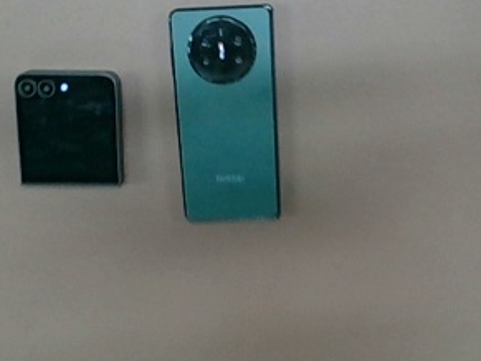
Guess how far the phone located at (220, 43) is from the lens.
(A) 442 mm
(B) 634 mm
A
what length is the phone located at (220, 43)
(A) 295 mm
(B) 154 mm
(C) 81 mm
B
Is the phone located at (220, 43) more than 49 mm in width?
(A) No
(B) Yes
B
